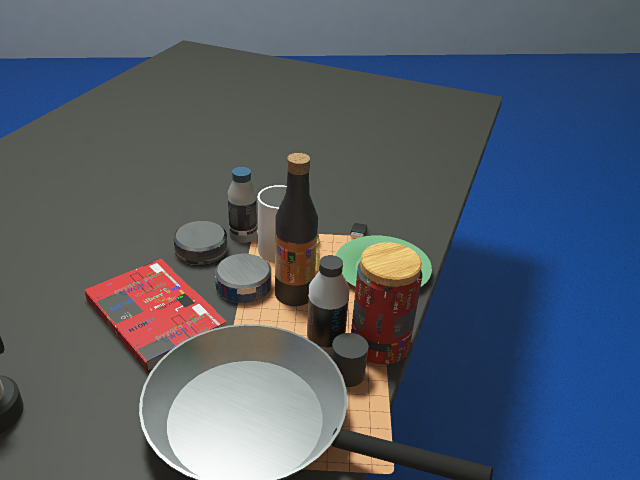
Please compute the straight-line distance between the cylinder at column 350, row 357 and the bottle at column 295, row 235. Tell me briefly. I get 0.186 m.
Please compute the straight-line distance between the can at column 200, row 243 and the book at column 152, row 311. Tell me briefly. I get 0.154 m.
Please compute the straight-line distance between the spot at column 531, row 78 and the spot at column 37, row 189. Tell me briefly. I get 3.230 m.
Please compute the straight-line distance between the spot at column 533, row 67 and the spot at column 507, row 146. Tell me briefly. I get 1.194 m.
Please compute the straight-line distance between the spot at column 338, row 252 and the spot at column 182, row 228. Tell me briefly. I get 0.257 m.
